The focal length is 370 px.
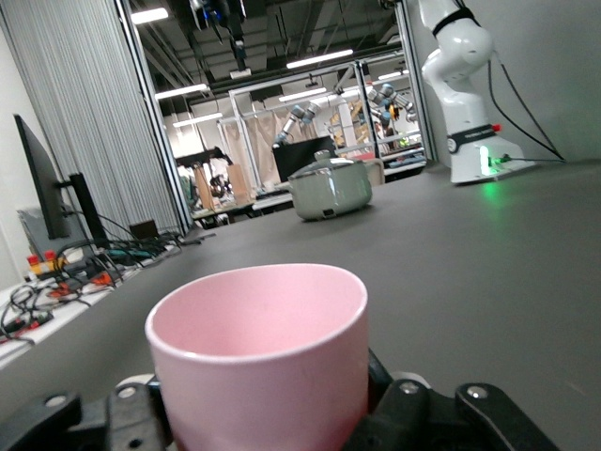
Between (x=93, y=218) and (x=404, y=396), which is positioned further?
(x=93, y=218)

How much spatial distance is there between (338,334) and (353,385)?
18mm

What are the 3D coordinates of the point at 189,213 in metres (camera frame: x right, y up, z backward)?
(-0.533, 0.072, -1.692)

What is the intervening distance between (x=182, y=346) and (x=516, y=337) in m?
0.238

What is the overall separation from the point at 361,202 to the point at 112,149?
2.323 metres

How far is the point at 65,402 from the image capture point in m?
0.103

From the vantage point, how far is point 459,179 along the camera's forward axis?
3.390 feet

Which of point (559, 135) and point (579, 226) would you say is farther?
point (559, 135)

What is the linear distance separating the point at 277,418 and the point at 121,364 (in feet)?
1.234

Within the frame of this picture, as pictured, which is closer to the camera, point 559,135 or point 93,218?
point 559,135

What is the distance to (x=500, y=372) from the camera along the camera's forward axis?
22.5 centimetres

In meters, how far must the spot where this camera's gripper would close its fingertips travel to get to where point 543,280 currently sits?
0.286

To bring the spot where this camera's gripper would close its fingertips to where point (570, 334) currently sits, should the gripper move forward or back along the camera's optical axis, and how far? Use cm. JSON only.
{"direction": "forward", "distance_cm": 8.2}

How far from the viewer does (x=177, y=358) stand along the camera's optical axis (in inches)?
3.44

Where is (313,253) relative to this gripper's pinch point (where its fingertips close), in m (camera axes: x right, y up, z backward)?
(0.028, 0.018, -0.517)

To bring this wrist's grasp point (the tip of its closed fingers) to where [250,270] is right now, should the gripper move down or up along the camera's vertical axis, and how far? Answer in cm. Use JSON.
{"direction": "up", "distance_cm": 4.6}

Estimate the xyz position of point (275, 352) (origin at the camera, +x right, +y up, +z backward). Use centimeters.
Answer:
(-0.7, -2.9, -8.4)

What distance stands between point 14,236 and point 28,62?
4.368 ft

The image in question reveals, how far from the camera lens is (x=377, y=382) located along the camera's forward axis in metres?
0.116

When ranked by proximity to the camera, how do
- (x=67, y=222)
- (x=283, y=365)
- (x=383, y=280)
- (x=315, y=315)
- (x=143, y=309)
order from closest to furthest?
(x=283, y=365)
(x=315, y=315)
(x=383, y=280)
(x=143, y=309)
(x=67, y=222)

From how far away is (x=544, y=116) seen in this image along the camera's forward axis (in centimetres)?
99.3

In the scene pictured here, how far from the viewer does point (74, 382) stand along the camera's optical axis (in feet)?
1.225

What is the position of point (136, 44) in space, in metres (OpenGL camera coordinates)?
(-0.716, 0.791, -1.545)

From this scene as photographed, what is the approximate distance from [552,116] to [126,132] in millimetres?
2659

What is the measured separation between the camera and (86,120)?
264.5cm

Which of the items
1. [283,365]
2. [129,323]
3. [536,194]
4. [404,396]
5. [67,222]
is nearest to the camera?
[283,365]

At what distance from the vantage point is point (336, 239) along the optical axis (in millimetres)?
753
